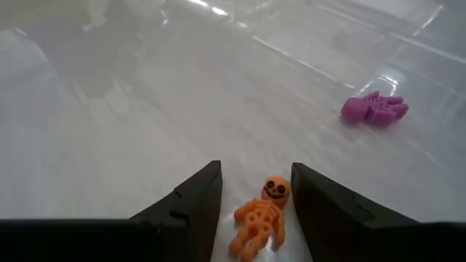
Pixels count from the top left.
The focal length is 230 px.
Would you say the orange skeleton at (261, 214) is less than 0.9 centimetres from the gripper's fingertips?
no

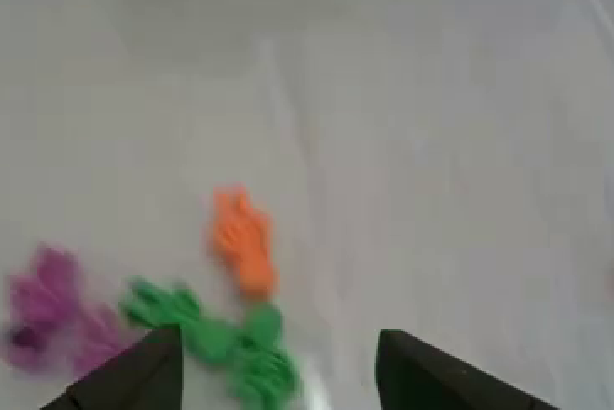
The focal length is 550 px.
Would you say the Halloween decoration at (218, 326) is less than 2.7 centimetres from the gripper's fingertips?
no

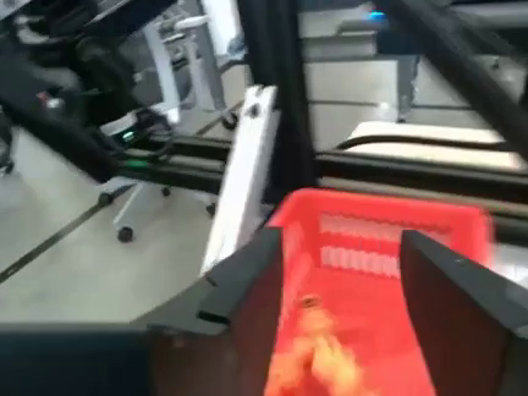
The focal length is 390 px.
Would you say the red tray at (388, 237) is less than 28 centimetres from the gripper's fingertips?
yes

